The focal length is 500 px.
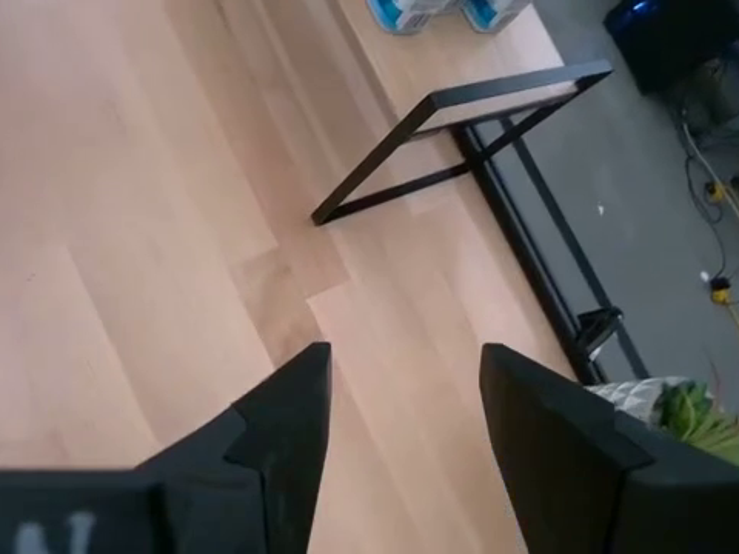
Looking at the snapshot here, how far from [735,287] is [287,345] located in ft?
8.98

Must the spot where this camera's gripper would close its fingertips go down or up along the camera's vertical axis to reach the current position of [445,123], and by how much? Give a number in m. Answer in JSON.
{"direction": "up", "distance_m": 0.117}

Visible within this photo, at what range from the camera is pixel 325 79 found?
1.573ft

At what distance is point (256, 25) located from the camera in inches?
18.09

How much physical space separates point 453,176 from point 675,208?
229.3 centimetres

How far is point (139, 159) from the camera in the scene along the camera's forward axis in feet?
1.22

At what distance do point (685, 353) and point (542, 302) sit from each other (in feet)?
6.39

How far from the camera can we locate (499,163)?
536 millimetres

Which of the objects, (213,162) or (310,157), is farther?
(310,157)

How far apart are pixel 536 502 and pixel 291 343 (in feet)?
1.04

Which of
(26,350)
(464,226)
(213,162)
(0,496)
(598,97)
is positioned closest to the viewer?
(0,496)

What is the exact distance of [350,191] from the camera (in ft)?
1.22

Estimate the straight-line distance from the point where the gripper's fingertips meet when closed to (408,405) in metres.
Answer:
0.32

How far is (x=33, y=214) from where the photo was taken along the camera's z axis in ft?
1.08

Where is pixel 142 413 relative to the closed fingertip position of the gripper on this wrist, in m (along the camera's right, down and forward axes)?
(-0.158, 0.071, 0.216)

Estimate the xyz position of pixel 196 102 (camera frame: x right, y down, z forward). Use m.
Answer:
(-0.142, -0.143, 0.408)

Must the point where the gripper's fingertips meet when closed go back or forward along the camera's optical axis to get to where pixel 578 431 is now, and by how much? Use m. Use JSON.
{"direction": "back", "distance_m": 0.040}

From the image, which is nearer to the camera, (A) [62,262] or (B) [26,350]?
(B) [26,350]

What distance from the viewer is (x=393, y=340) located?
43.1 centimetres

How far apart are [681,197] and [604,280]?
866 mm

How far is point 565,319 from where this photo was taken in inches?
20.38

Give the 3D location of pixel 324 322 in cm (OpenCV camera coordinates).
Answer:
(-3.7, 3.7, 40.5)

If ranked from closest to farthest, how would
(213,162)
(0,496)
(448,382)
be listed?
(0,496), (213,162), (448,382)

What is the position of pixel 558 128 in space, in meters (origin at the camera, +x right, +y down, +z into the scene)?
(0.789, -0.621, 2.089)

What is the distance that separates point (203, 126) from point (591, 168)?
206.0 cm

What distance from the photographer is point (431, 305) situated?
460mm

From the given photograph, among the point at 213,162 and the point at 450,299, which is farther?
the point at 450,299
